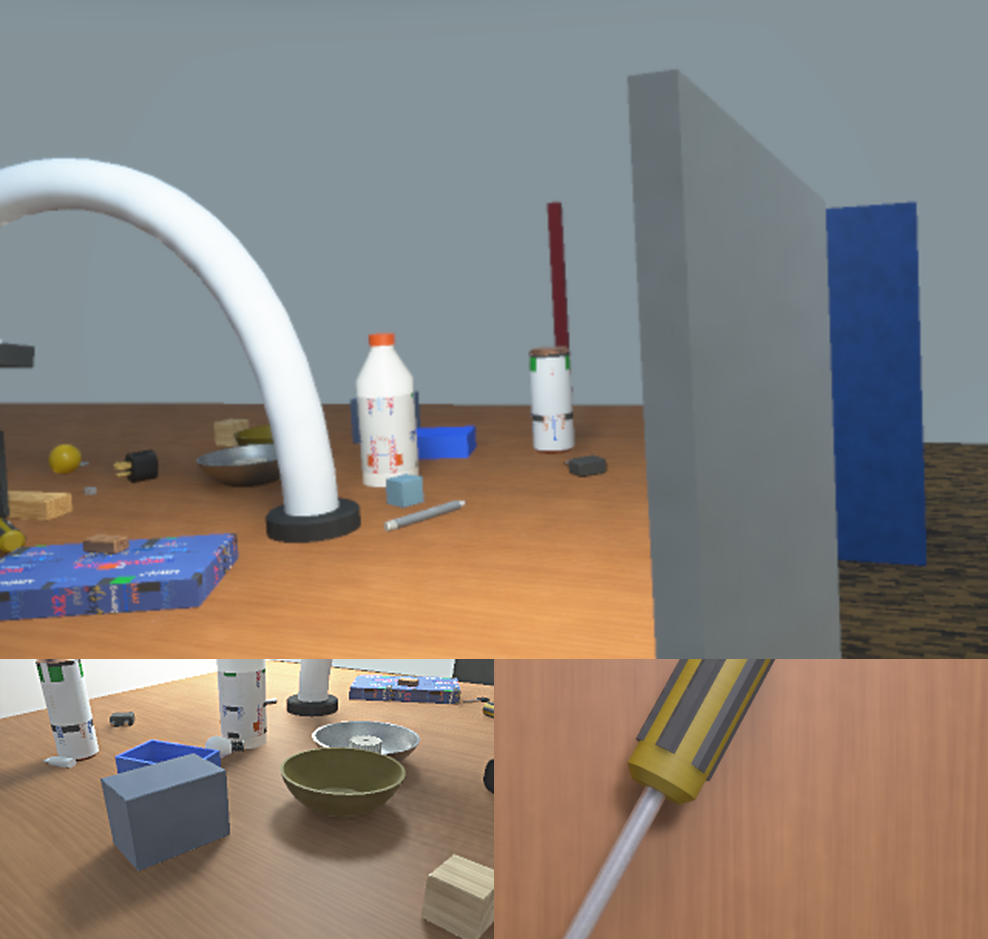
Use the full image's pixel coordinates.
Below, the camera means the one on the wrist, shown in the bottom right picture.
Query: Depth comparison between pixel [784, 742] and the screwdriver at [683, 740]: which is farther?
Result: Pixel [784, 742] is more distant.
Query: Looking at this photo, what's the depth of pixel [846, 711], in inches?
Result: The camera is 7.3 inches from pixel [846, 711].
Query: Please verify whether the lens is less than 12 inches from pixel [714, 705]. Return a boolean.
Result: True
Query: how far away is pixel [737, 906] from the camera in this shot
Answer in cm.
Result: 17.4 centimeters from the camera.
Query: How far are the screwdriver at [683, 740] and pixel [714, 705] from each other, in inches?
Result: I'd say 0.5 inches.
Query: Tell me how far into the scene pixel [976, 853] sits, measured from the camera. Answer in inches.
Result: I'd say 7.7 inches.
